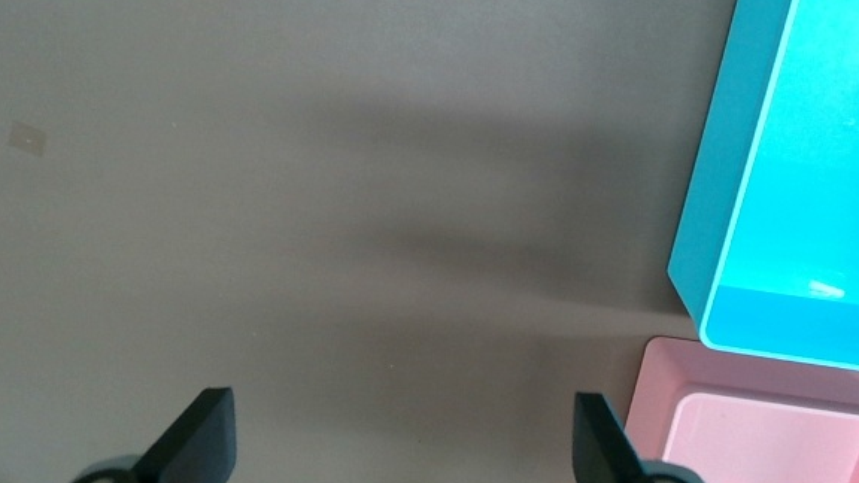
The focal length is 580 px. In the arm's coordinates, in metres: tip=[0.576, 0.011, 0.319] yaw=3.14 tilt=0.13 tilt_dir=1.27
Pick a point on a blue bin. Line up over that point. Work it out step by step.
Blue bin: at (797, 257)
Where the gripper would land: (445, 176)
Error right in the image ≈ 0.296 m
Error up in the image ≈ -0.073 m
Image right, in the arm's axes = (cos(yaw), sin(yaw)) = (cos(3.14), sin(3.14)) = (-1.000, 0.002)
Image up, in the arm's axes = (-sin(yaw), cos(yaw)) = (-0.002, -1.000)
Move = error right * image right + error up * image up = 0.296 * (-1.000, 0.002) + (-0.073) * (-0.002, -1.000) = (-0.296, 0.074) m
Target = tip + move = (0.576, 0.011) + (-0.296, 0.074) = (0.280, 0.085) m
Length of the move = sqrt((-0.296)^2 + 0.074^2) = 0.305 m
Lined up before the move (within 0.02 m)? 0.305 >= 0.02, so no
